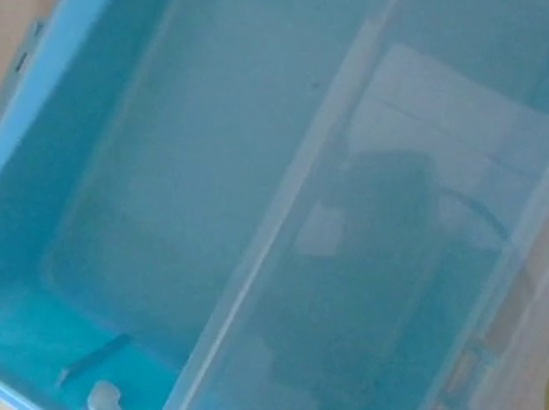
Fingertips to the case @ (163, 171), what's the distance? Use a full sentence. Answer: The straight-line distance between the gripper tips and the case @ (163, 171) is 6.8 inches.
